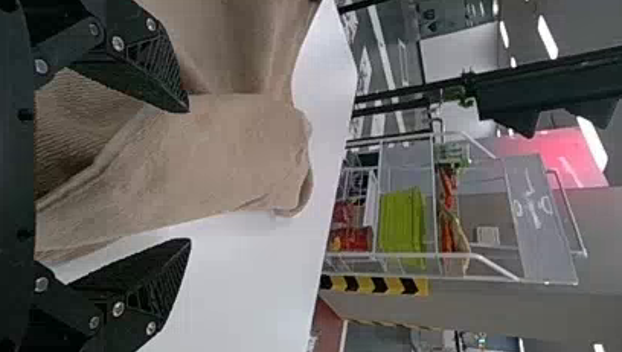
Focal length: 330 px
From this vantage point, how far off is the point at <201, 64>? -> 0.32 m
What's the depth of the point at <598, 180> in this frame? -> 2.07 m
Could you estimate how far the point at <98, 118> is from the camera? -> 0.21 m
